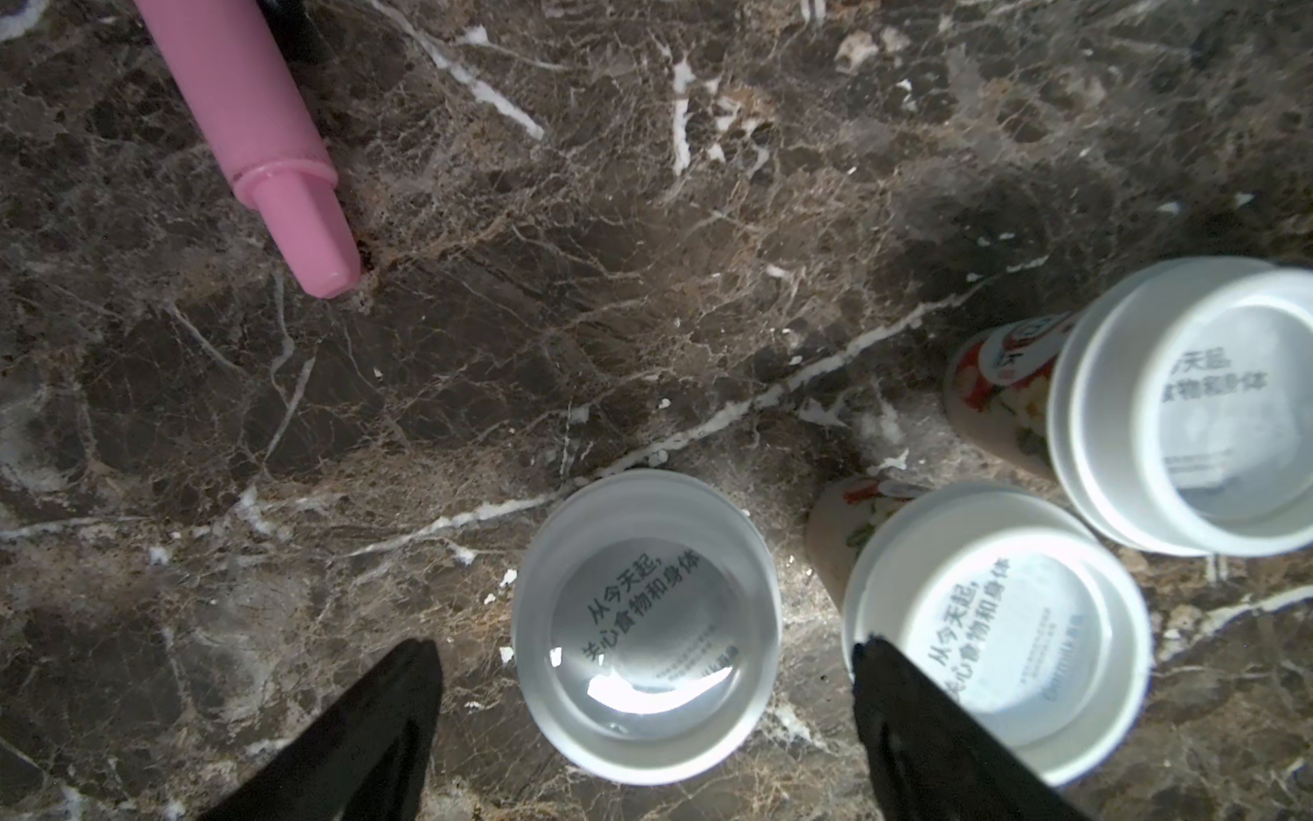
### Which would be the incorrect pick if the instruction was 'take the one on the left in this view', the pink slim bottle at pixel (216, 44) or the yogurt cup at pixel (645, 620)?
The yogurt cup

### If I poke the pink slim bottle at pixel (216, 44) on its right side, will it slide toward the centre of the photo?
No

